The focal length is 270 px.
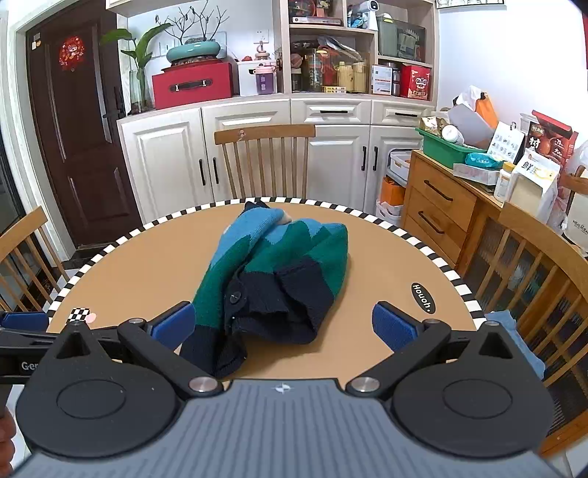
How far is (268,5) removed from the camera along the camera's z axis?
3.986 feet

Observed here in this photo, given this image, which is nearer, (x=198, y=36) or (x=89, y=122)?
(x=198, y=36)

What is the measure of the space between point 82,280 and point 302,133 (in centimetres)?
113.9

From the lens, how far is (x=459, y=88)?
1130 millimetres

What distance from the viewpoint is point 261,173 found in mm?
1424

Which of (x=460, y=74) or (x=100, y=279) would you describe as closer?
(x=100, y=279)

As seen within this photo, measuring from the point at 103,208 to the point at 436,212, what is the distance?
2.35 m

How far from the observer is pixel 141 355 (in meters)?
0.07

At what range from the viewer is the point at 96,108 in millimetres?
1511

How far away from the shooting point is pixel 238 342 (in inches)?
15.43

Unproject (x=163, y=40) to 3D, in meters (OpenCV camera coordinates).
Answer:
(-0.709, -1.169, 1.177)

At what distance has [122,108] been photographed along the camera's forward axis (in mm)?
1554

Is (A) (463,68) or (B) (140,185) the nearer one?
(A) (463,68)

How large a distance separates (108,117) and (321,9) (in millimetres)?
1607

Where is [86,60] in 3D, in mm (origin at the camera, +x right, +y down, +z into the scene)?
(-1432, -1307, 1270)

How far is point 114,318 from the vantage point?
0.48 m

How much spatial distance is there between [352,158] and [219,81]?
0.85 metres

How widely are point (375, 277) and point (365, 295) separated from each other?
59 mm

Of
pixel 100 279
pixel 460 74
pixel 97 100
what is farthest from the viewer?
pixel 97 100

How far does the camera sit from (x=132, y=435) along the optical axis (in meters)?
0.04

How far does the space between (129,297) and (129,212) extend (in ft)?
5.85

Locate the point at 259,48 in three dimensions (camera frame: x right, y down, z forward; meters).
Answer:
(-0.156, -1.148, 1.356)

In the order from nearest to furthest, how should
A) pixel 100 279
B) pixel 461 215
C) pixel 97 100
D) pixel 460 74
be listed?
pixel 100 279
pixel 461 215
pixel 460 74
pixel 97 100
